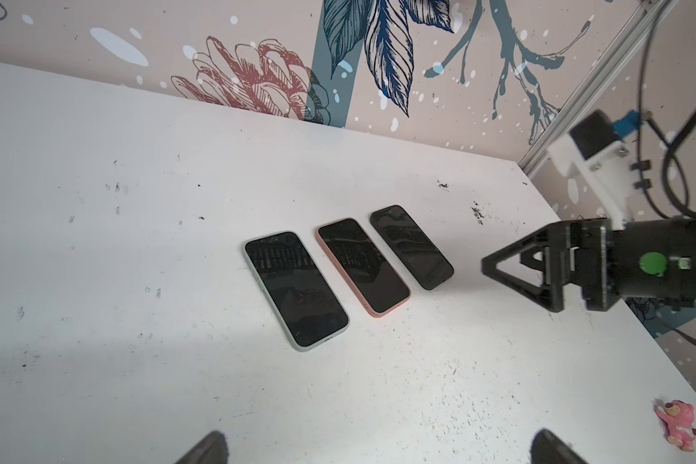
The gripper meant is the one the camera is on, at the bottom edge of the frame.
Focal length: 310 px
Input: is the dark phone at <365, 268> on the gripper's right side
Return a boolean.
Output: false
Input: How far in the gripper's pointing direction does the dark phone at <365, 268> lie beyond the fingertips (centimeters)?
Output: Around 32.1 cm forward.
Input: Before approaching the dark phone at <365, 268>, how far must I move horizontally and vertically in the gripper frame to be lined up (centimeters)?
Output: You'd move 1.1 cm left and 10.4 cm down.
